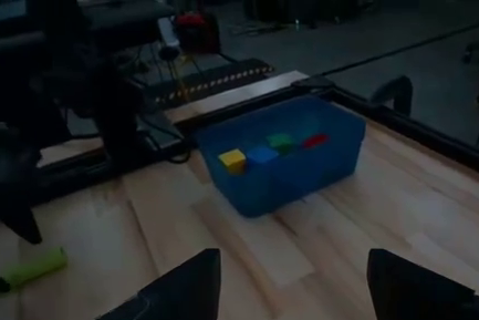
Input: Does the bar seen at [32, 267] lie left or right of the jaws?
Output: Left!
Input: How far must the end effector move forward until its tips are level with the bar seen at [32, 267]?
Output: Roughly 9.3 inches ahead of the tips.
